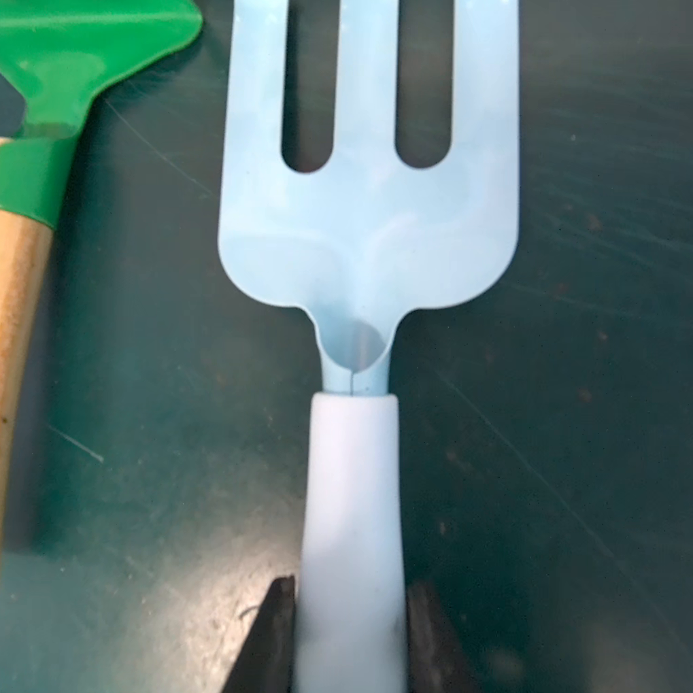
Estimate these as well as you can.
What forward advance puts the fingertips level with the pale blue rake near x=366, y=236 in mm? 44
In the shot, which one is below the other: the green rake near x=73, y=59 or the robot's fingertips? The robot's fingertips
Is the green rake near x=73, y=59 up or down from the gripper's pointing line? up
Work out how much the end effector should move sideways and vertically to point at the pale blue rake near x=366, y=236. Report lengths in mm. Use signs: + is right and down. 8, -65
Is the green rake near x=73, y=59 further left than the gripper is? Yes
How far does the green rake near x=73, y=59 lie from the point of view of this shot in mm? 125
